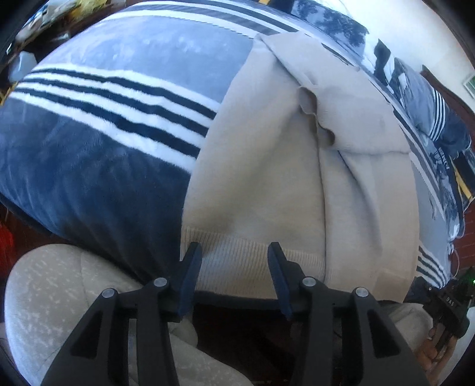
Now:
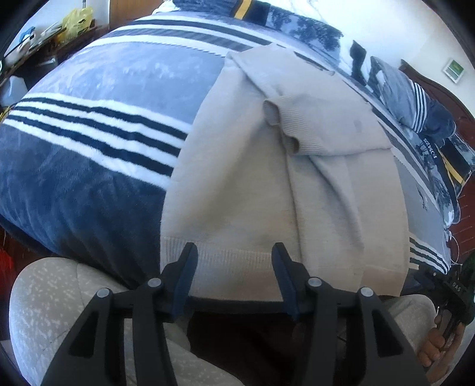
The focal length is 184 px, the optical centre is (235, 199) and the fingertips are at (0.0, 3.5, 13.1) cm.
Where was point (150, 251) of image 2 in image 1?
[169, 242]
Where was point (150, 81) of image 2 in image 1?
[174, 54]
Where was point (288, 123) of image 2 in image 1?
[324, 114]
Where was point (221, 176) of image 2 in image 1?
[251, 162]
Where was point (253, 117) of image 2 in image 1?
[285, 103]
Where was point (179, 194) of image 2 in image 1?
[205, 179]
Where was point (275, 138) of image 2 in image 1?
[306, 128]
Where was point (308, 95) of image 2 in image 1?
[338, 88]
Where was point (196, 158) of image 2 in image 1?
[225, 141]
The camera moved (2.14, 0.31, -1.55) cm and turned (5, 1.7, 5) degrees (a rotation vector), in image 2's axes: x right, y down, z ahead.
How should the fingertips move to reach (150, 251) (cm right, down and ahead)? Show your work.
Match in image 1: (169, 242)
Lens distortion: too large to triangulate
Estimated depth ≈ 14.0 cm
Right of the camera ≈ -7.2 cm
Down from the camera ≈ 4.5 cm
Offset = (right, down, depth) - fingertips = (-7.2, 4.5, 14.0) - (0.0, 3.5, 13.1) = (-7.2, 1.0, 0.9) cm
If I closed now, would that point be between the fingertips? no
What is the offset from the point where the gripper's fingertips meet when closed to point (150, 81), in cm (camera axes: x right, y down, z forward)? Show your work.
Match in image 1: (174, 54)
Lens distortion: too large to triangulate
Estimated depth ≈ 21.7 cm
Right of the camera ≈ -13.0 cm
Down from the camera ≈ -18.2 cm
Offset = (right, down, depth) - fingertips = (-13.0, -18.2, 21.7) - (0.0, 3.5, 13.1) = (-13.0, -21.7, 8.6) cm
If I closed now, would that point be between the fingertips? no
